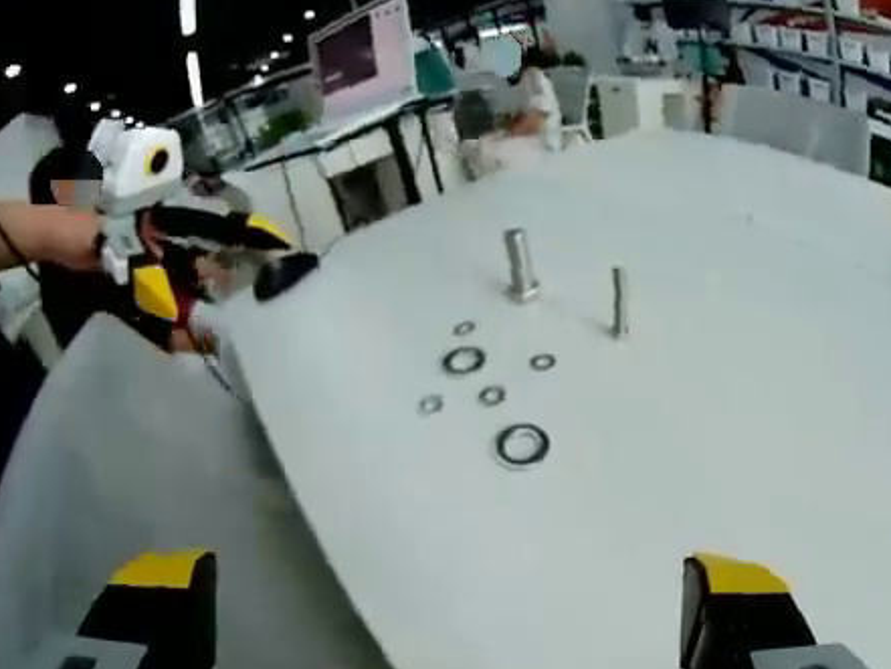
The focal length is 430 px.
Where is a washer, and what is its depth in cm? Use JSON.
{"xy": [520, 445], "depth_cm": 25.5}
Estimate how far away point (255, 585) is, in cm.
22.0
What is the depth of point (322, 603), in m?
0.207
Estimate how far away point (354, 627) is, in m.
0.193
